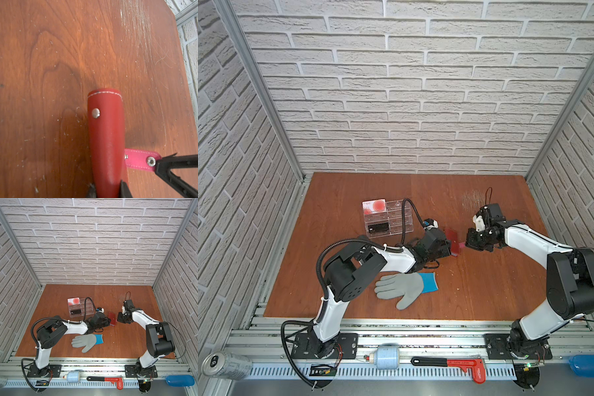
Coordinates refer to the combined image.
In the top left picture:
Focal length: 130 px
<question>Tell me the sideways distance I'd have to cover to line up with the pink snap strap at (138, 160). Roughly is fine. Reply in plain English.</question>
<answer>The lateral offset of the pink snap strap at (138, 160) from the gripper fingertips is 3 cm to the right.</answer>
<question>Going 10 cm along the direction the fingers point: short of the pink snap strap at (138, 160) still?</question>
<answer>no</answer>
